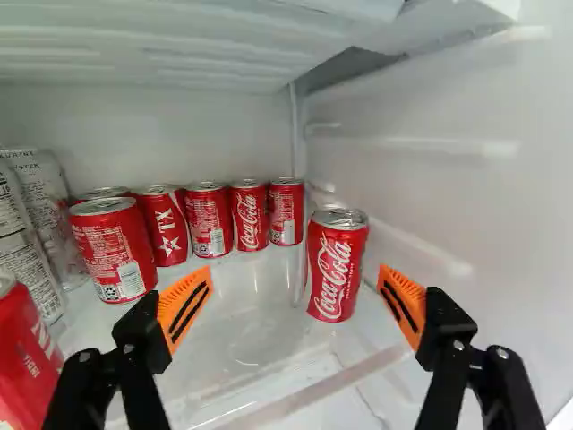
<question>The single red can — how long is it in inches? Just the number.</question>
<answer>4.2</answer>
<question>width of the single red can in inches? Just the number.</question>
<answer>1.7</answer>
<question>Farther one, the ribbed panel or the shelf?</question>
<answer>shelf</answer>
